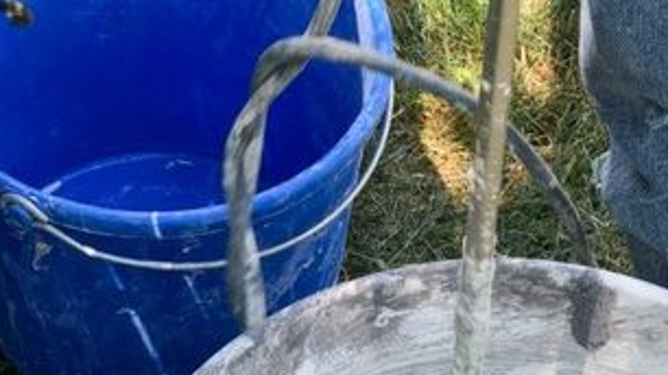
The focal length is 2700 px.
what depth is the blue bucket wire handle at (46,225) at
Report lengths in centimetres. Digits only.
130.6
